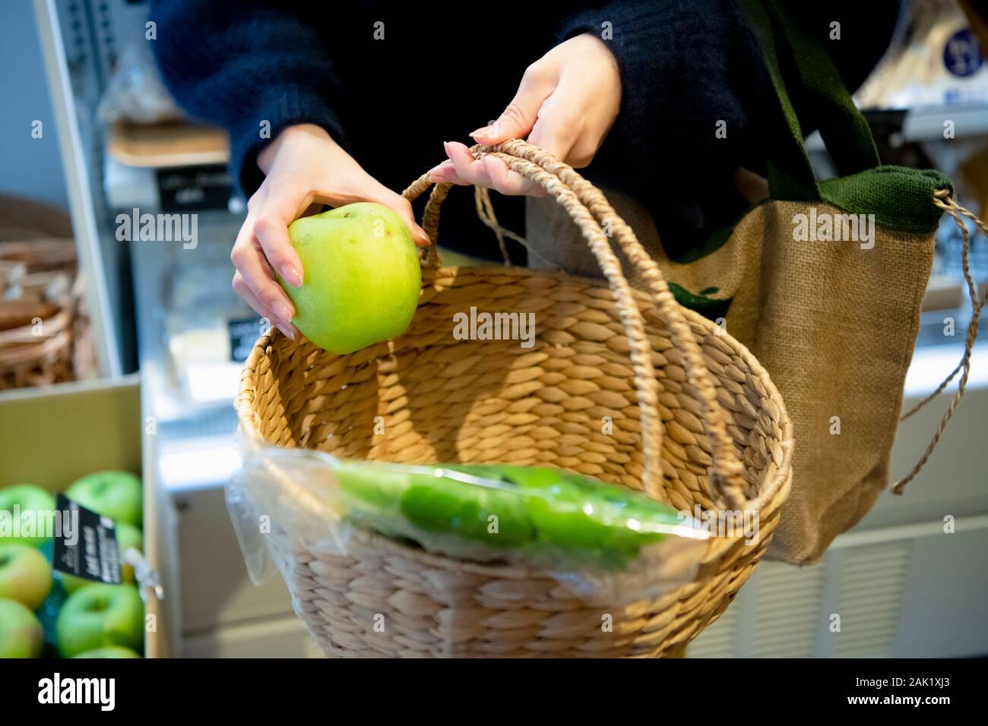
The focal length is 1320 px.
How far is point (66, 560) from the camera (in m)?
1.039
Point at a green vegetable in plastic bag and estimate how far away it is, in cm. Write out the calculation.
Location: (508, 509)
Endpoints: (339, 485), (680, 532)
Apparent size = √((680 - 339)² + (532 - 485)²) = 344 px
Physical size ≈ 17.1 cm
Distance from the camera = focal length · physical size / apparent size = 1320 · 17.1 / 344 = 65.6 cm
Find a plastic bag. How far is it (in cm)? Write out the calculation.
Location: (464, 519)
Endpoints: (227, 491), (701, 546)
Apparent size = √((701 - 227)² + (546 - 491)²) = 477 px
Physical size ≈ 23.9 cm
Distance from the camera = focal length · physical size / apparent size = 1320 · 23.9 / 477 = 66.1 cm
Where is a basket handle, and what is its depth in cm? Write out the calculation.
Location: (628, 308)
Endpoints: (503, 145), (743, 503)
Apparent size = √((743 - 503)² + (503 - 145)²) = 431 px
Physical size ≈ 22.3 cm
Distance from the camera = focal length · physical size / apparent size = 1320 · 22.3 / 431 = 68.3 cm
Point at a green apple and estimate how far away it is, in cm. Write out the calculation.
Location: (354, 276)
Endpoints: (346, 352), (359, 203)
Apparent size = √((359 - 346)² + (352 - 203)²) = 150 px
Physical size ≈ 9.3 cm
Distance from the camera = focal length · physical size / apparent size = 1320 · 9.3 / 150 = 81.8 cm
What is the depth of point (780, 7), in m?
0.858
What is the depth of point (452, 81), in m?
0.912
